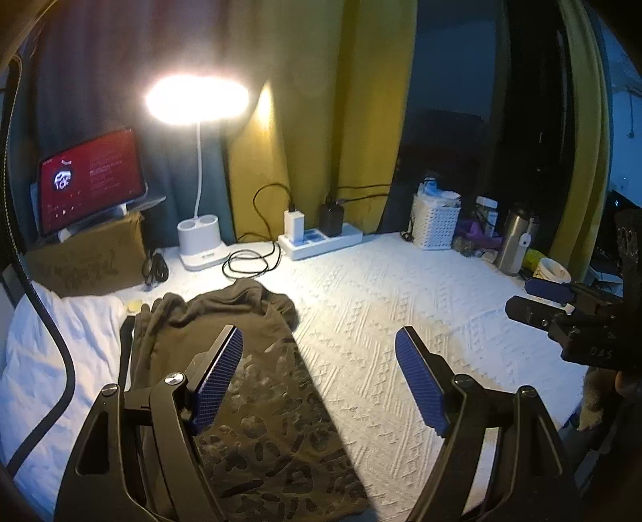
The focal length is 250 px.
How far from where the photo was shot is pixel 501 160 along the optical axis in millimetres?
811

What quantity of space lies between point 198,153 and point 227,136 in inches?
2.55

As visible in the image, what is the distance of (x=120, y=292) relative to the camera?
348 millimetres

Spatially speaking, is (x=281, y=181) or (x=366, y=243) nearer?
(x=281, y=181)

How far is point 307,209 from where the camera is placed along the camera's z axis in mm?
537

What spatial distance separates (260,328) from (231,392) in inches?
3.76

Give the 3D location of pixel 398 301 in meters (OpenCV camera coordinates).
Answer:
(0.133, 0.062, 0.401)

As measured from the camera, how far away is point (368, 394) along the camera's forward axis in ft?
0.84

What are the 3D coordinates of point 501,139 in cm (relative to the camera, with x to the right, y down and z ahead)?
(84.2, -57.9, 80.0)

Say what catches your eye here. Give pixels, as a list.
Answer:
- black cable (251, 261)
- brown box (92, 257)

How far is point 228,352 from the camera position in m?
0.09

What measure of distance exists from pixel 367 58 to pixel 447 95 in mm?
418

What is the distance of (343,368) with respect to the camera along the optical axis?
0.29 meters

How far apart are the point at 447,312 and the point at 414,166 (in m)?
0.38

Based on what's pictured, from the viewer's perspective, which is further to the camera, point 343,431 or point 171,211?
point 171,211

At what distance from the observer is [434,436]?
0.20 metres

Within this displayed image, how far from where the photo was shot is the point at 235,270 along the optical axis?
17.63 inches

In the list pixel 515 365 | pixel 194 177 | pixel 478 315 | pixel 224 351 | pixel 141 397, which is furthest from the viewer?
pixel 194 177
